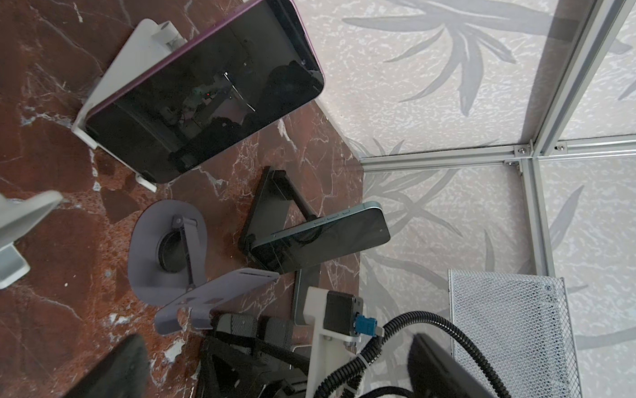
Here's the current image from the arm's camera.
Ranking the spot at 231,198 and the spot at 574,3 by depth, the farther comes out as the spot at 574,3.
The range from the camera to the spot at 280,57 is 6.9 in.
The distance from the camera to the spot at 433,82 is 22.4 in.
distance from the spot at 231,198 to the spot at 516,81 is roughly 20.7 in
